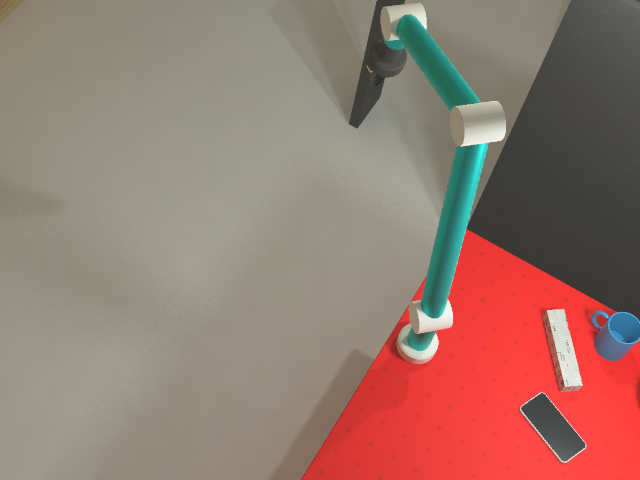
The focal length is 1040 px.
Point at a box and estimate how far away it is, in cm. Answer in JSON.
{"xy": [562, 350], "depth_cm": 245.3}
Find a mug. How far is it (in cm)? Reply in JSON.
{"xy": [616, 335], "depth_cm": 252.4}
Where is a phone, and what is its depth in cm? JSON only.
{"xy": [552, 427], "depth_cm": 238.5}
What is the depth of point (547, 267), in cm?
316.0
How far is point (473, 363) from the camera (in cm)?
245.1
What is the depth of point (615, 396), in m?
2.449
